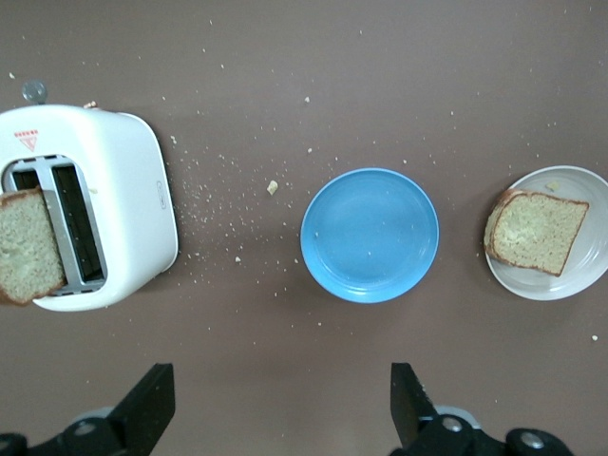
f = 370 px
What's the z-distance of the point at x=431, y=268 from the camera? Approximately 55.9 cm
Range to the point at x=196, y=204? Approximately 54.3 cm
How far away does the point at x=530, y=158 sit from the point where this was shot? Approximately 52.3 cm
